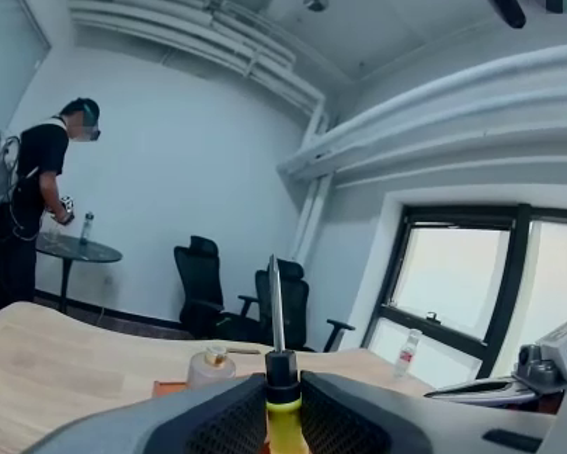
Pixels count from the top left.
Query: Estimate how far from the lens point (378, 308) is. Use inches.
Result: around 60.9 in
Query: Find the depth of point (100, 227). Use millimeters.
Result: around 1536 mm
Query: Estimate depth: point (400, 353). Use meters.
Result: around 0.632 m
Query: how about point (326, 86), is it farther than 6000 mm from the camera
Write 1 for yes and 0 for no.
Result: 0
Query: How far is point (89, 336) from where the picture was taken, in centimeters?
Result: around 35.0 cm
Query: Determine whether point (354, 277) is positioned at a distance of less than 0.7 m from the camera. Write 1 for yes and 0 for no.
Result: 0
